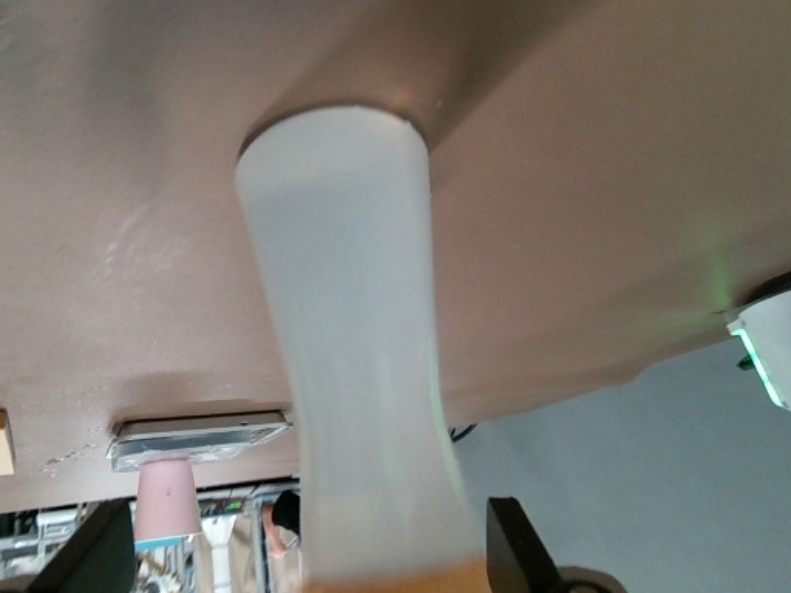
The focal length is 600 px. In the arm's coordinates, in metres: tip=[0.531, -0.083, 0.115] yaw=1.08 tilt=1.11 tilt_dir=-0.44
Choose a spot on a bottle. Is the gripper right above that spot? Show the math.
Bottle: at (351, 380)
Going straight down, the gripper lands at: (311, 505)
Gap right in the picture ≈ 0.015 m
Gap up in the picture ≈ 0.001 m
Picture right, in the arm's axes = (cos(yaw), sin(yaw)) = (cos(1.08), sin(1.08)) = (0.471, 0.882)
Picture up, in the arm's axes = (-sin(yaw), cos(yaw)) = (-0.882, 0.471)
Move = gap right × picture right + gap up × picture up = 0.015 × (0.471, 0.882) + 0.001 × (-0.882, 0.471) = (0.006, 0.014) m
New position = tip + move = (0.531, -0.083) + (0.006, 0.014) = (0.537, -0.069) m
Distance to move = √(0.006² + 0.014²) = 0.015 m
Lined up (within 0.02 m)? 0.015 < 0.02, so yes
